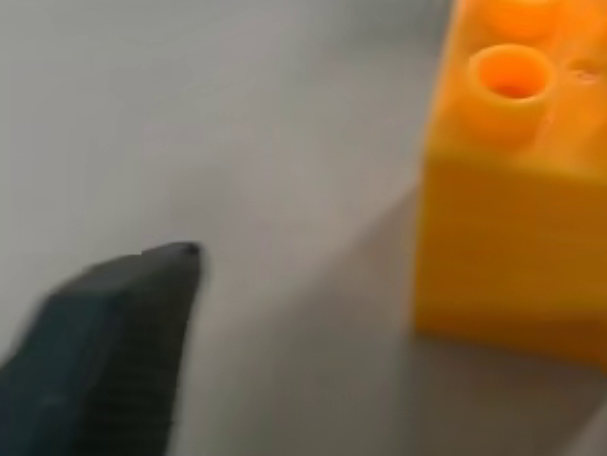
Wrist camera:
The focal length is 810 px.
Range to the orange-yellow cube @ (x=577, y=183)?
3.2 in
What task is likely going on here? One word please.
Grasping
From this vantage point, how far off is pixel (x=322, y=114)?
5.2 in
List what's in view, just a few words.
Toy building block, dark gripper finger, grey surface
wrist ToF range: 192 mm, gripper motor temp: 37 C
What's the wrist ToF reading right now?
The wrist ToF range reads 192 mm.
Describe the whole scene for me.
An orange-yellow toy building block with hollow round studs sits on a plain grey surface, partly cut off at the right edge. A dark gripper finger comes in from the lower left. The image is a bit blurry, with soft shadows on the surface.
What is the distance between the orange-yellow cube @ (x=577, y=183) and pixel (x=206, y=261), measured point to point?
2.2 in
